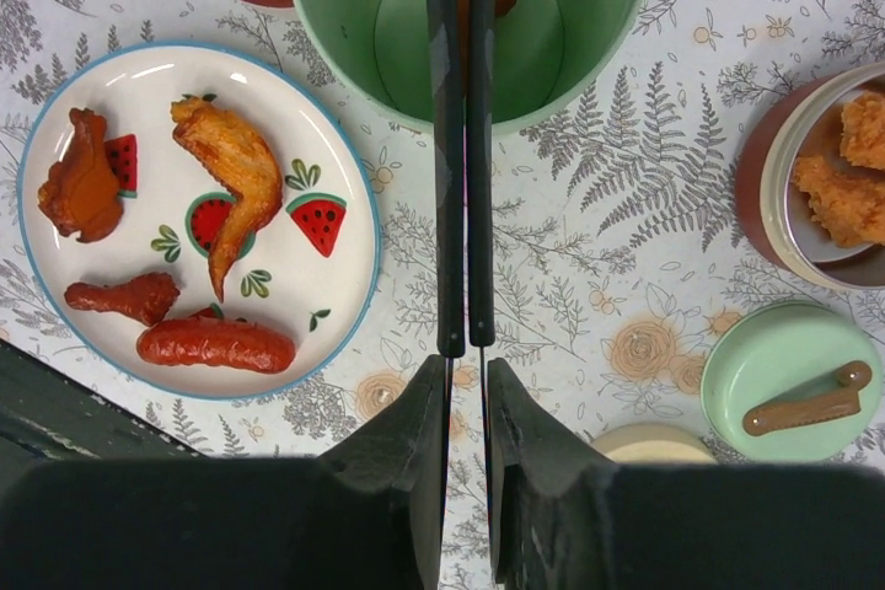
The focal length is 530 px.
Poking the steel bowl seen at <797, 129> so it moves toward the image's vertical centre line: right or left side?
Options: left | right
right
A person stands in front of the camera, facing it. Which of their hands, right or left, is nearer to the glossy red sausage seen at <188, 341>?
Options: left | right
right
